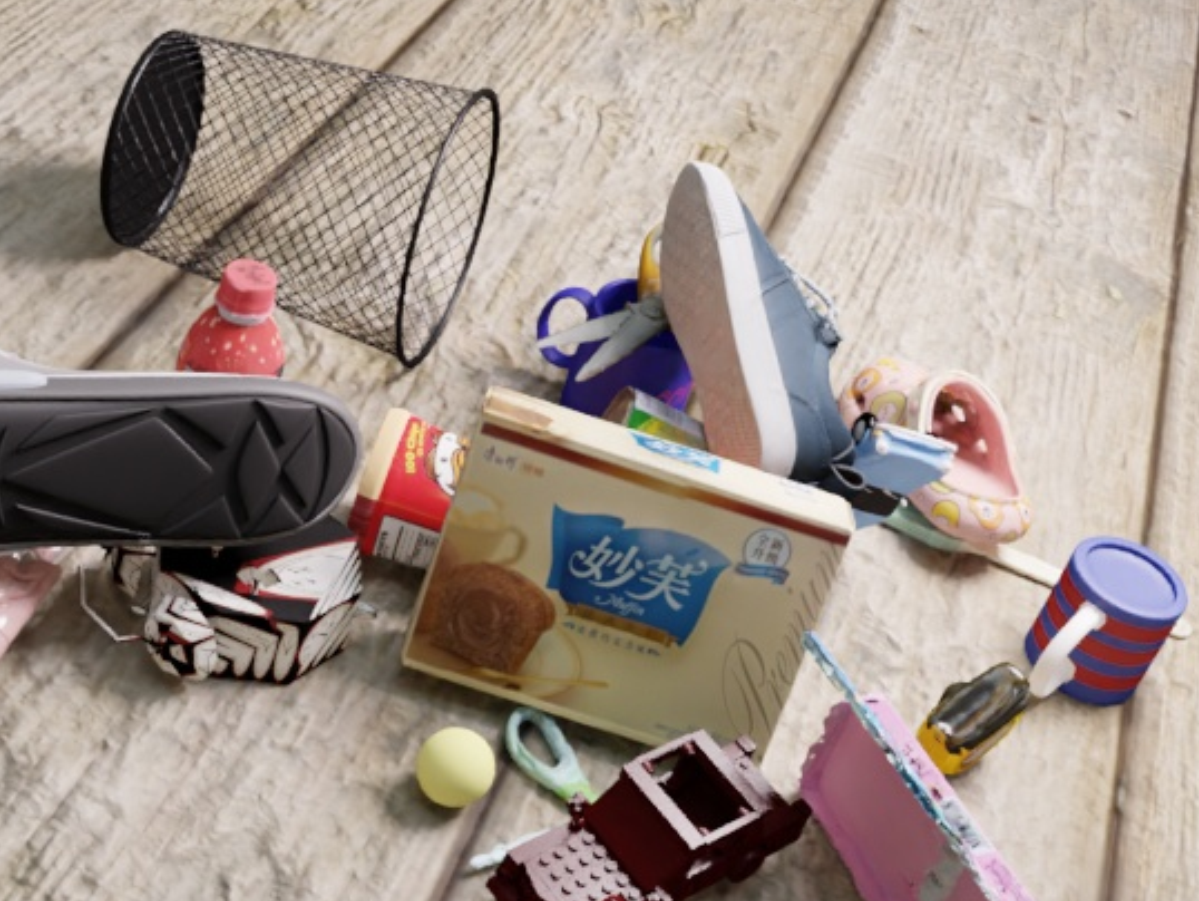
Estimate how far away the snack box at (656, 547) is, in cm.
109.8
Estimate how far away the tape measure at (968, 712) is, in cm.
116.5
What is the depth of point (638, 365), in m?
1.296
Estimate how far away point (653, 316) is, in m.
1.298
